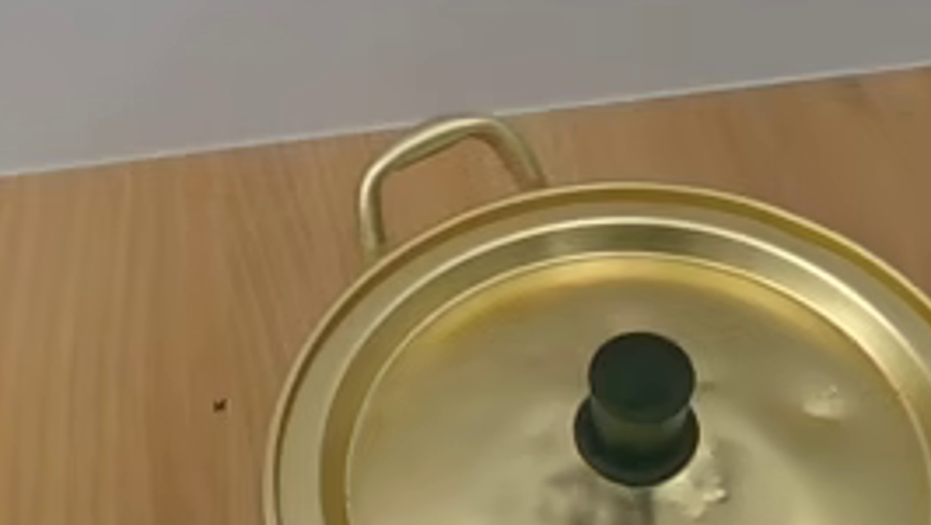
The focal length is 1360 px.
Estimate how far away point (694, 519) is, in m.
0.297
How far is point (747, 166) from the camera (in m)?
0.475
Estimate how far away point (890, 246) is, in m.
0.445
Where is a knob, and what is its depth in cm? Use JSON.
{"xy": [638, 404], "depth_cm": 28.9}
